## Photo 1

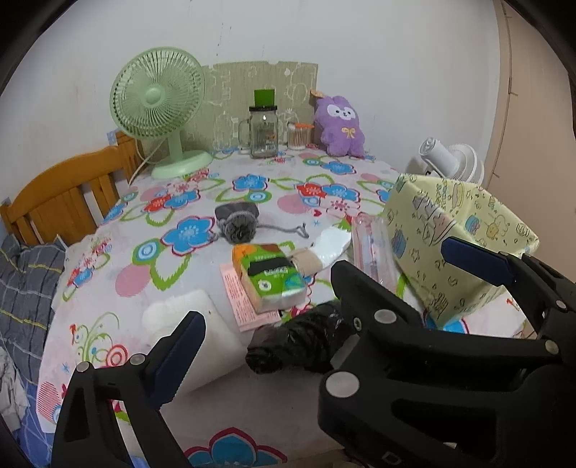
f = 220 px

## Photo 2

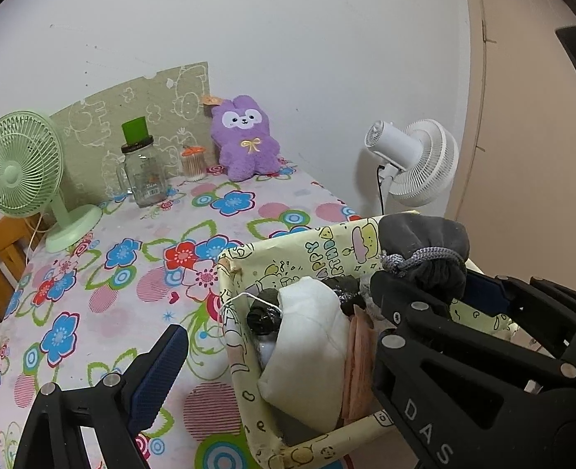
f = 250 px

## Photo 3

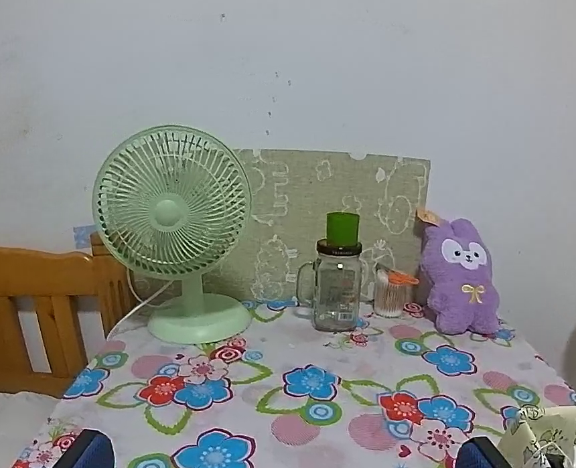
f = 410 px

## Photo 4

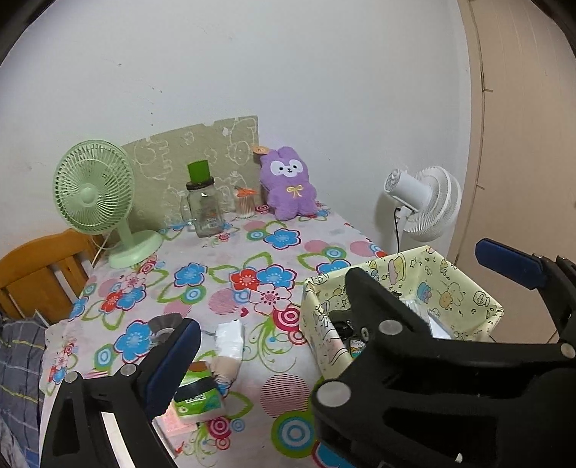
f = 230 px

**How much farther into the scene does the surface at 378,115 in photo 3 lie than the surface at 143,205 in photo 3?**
212 mm

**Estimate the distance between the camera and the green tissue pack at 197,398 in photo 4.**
193 mm

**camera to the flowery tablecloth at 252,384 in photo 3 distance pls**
493 mm

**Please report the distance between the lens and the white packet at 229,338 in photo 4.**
280 mm

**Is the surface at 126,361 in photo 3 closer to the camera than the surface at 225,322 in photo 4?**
No

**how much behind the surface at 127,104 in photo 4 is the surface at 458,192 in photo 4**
152 mm

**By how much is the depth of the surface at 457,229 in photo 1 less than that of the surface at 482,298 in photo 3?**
493 mm

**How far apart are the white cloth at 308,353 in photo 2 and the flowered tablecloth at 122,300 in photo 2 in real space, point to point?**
274 mm

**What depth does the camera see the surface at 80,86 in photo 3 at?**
686 mm

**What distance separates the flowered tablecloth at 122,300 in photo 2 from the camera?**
278 mm

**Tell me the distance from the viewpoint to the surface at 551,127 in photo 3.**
723 mm

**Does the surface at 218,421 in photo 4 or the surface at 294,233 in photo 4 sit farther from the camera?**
The surface at 294,233 in photo 4

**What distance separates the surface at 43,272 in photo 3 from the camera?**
722 mm

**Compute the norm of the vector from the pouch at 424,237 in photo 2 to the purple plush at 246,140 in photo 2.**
476 mm

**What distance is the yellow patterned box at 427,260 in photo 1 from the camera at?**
193 mm

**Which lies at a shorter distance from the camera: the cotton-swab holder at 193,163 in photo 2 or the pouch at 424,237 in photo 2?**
The pouch

